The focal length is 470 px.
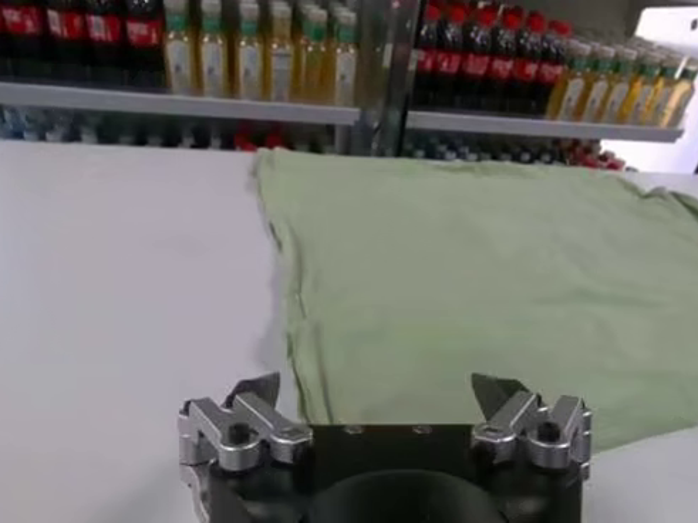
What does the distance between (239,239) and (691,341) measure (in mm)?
375

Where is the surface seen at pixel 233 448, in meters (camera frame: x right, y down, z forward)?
(-0.038, 0.061, 0.152)

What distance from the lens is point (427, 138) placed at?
1355mm

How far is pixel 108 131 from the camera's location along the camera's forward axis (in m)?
1.16

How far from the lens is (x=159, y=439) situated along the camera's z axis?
23.7 cm

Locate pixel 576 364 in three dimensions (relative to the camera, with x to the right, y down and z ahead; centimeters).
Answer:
(15.6, 7.1, 32.0)

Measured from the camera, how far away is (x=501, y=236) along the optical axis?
0.48 m

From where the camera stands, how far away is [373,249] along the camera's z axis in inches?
16.60

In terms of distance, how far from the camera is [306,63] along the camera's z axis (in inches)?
41.31

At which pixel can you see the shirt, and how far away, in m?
[506, 269], 0.420 m

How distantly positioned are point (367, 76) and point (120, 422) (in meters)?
0.97

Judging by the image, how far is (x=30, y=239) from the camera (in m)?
0.37

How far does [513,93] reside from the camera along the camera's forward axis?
1.21 m

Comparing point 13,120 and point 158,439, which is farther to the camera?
point 13,120

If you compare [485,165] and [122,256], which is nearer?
[122,256]

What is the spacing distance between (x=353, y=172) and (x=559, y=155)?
113.0 cm

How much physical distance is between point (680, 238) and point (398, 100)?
646 mm

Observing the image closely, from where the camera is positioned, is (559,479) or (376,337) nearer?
(559,479)
